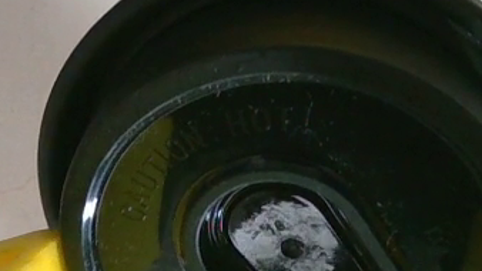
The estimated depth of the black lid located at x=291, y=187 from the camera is 8.5 centimeters.
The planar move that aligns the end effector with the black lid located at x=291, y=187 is 0.1 centimeters to the left and 1.7 centimeters up.
